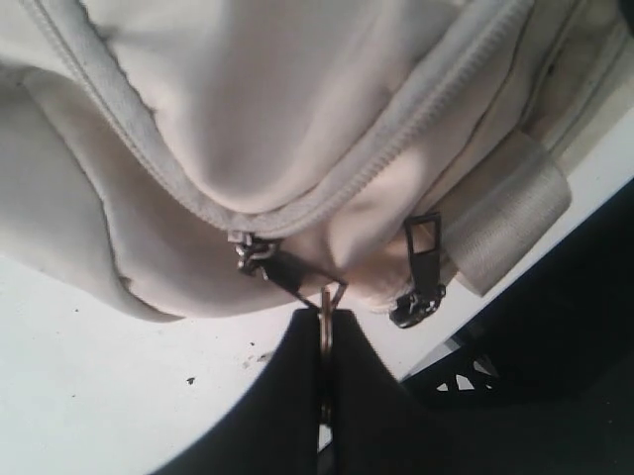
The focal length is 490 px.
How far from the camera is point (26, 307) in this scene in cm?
27.8

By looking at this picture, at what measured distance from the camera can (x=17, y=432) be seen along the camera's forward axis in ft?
0.941

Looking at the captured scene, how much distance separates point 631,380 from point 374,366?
0.405 meters

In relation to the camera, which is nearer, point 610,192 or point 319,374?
point 319,374

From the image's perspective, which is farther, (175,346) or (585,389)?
(585,389)

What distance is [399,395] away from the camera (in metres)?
0.080

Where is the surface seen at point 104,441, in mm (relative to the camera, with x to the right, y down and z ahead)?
(-124, 133, 290)

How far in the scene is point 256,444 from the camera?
6.6 cm

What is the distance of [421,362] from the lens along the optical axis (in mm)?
300

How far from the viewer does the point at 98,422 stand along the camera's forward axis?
0.288m

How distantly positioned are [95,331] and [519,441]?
27.4 centimetres

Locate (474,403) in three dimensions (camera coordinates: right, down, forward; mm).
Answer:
(109, 130, 340)

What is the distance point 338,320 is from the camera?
108mm

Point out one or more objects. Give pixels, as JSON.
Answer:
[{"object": "shiny strap", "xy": [505, 213]}]

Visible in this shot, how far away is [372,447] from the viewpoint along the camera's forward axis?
64 millimetres

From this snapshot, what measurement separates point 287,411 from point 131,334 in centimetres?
23.6

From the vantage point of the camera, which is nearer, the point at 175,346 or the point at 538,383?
the point at 175,346

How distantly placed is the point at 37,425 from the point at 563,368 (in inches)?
14.97
